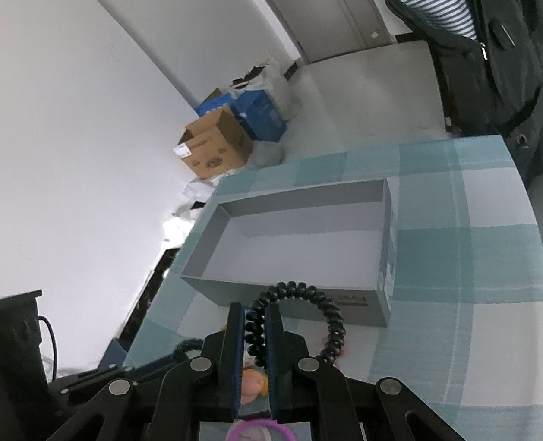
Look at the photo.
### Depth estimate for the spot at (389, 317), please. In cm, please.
I'd say 18.0cm.

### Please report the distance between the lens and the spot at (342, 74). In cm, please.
I'd estimate 166.9cm.

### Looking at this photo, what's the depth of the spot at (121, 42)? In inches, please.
Roughly 35.3in.

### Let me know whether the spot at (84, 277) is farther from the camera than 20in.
Yes.

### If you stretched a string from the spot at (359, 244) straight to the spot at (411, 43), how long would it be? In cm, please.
It's about 226.4cm.

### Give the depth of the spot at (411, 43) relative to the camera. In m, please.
The camera is 1.588m from the spot at (411, 43).

